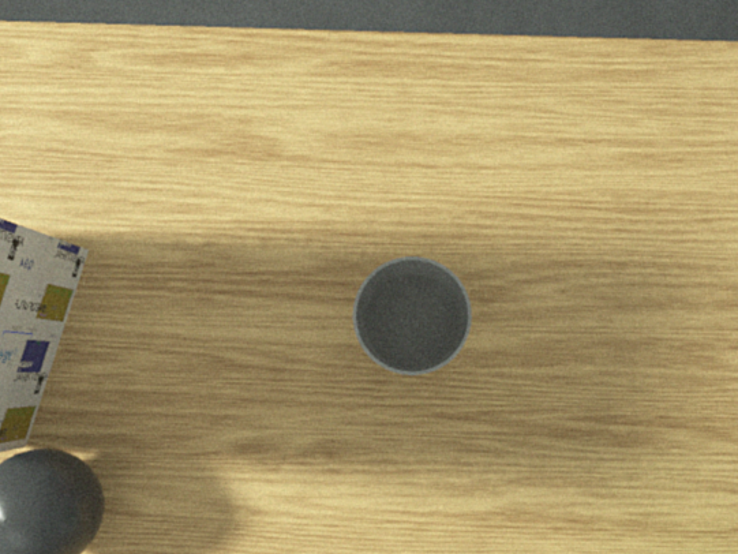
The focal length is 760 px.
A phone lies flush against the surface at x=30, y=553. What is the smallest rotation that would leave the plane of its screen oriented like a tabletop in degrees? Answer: 36
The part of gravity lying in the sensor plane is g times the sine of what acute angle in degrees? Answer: 8
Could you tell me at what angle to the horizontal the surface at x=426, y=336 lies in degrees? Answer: 0
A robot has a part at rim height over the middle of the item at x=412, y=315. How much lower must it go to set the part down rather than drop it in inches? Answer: 1.7
